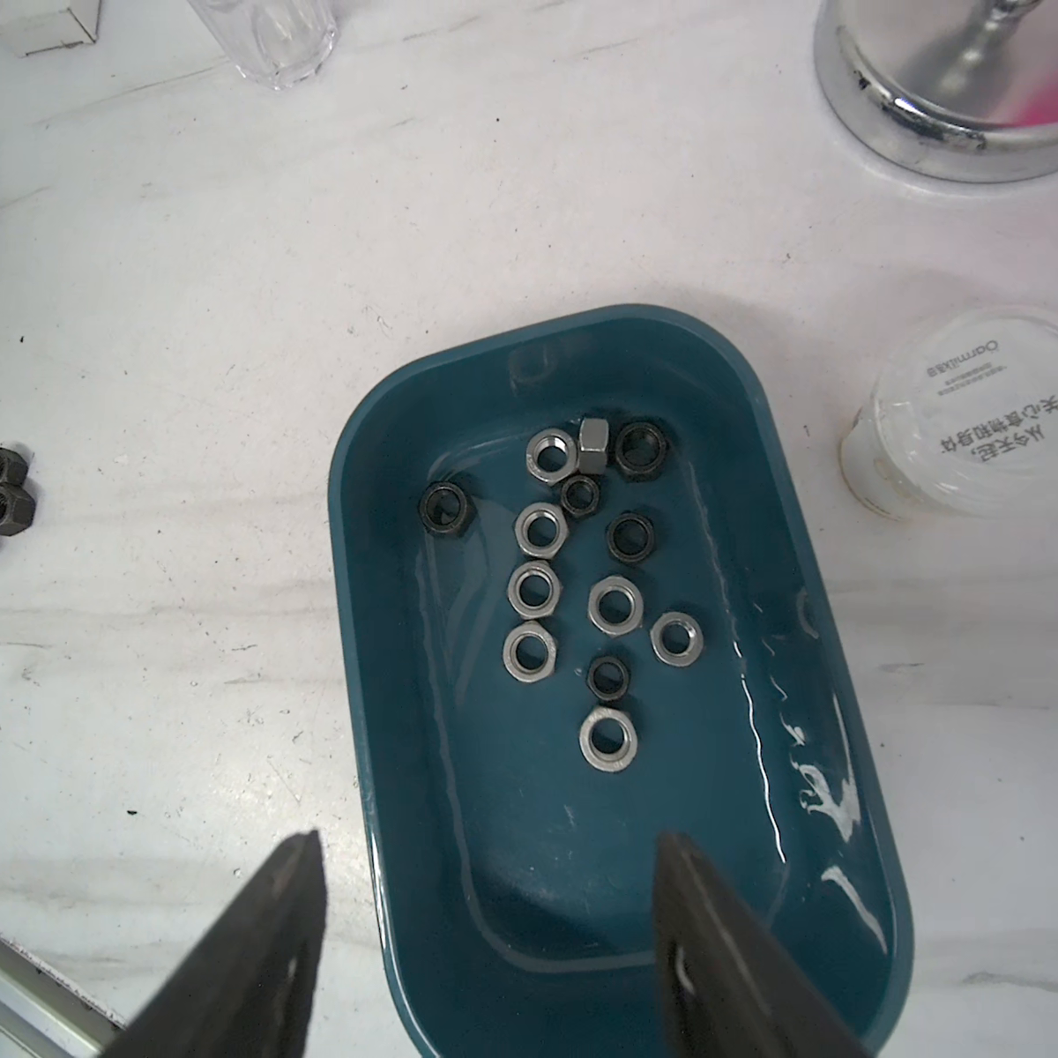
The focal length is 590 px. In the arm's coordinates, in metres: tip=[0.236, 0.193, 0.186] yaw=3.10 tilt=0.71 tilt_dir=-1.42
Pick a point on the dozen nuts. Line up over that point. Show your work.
Dozen nuts: at (615, 605)
Spot straight below the gripper: (558, 748)
Error right in the image ≈ 0.026 m
Error up in the image ≈ 0.057 m
Image right, in the arm's axes = (cos(yaw), sin(yaw)) = (cos(3.10), sin(3.10)) = (-0.999, 0.042)
Image up, in the arm's axes = (-sin(yaw), cos(yaw)) = (-0.042, -0.999)
Move = error right × image right + error up × image up = 0.026 × (-0.999, 0.042) + 0.057 × (-0.042, -0.999) = (-0.028, -0.056) m
Goal = tip + move = (0.236, 0.193) + (-0.028, -0.056) = (0.208, 0.137) m
Distance to move = √((-0.028)² + (-0.056)²) = 0.063 m
Lined up before moving (within 0.02 m)? 0.063 ≥ 0.02, so no
